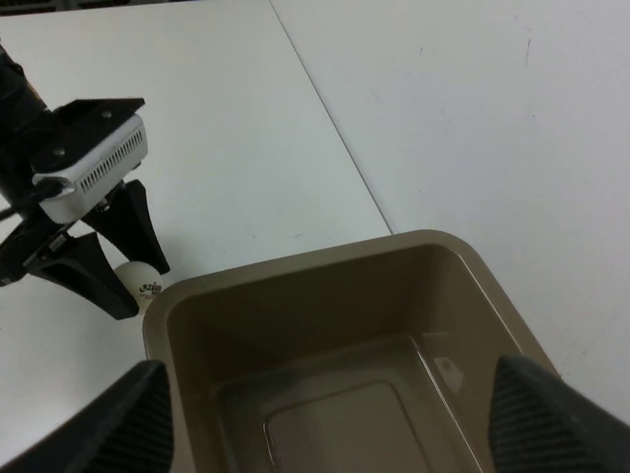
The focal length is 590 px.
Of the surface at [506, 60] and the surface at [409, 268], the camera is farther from the surface at [409, 268].
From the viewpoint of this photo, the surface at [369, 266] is 16 in away.
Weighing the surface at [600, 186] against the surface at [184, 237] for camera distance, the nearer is the surface at [600, 186].
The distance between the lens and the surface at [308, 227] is 22 in.
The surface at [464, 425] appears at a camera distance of 17 in.
